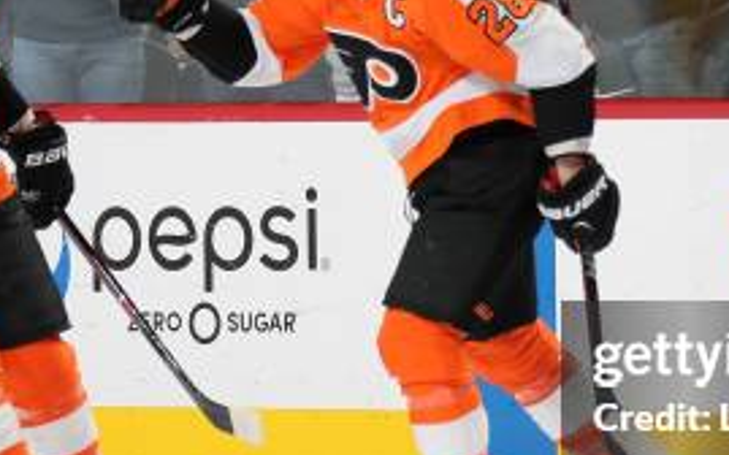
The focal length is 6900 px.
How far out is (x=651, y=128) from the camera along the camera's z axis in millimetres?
13410

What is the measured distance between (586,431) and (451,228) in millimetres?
504

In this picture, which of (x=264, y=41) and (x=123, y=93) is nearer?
(x=264, y=41)

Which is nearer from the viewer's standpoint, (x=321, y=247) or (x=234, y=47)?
(x=234, y=47)

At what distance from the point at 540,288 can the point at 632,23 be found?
0.70m

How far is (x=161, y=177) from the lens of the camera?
14003 millimetres

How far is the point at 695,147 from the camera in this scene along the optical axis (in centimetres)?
1334

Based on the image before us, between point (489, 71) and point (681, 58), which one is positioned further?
point (681, 58)

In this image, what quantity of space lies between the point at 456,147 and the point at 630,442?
2825 mm

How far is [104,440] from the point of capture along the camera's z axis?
1404cm

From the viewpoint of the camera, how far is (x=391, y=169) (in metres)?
13.7

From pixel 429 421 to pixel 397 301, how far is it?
0.63 ft

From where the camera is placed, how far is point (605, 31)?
14.0 m

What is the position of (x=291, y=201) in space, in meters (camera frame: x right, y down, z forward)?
(-0.15, -0.05, 13.84)

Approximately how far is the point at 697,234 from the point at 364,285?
0.79m

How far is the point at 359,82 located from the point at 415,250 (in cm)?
41

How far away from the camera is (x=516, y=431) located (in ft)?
44.7

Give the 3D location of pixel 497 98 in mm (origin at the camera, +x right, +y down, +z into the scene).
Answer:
(202, -196, 10491)

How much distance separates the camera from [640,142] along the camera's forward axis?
13.4m

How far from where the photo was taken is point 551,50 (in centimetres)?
1032

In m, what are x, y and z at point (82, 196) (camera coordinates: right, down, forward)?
(-0.58, -0.06, 14.10)
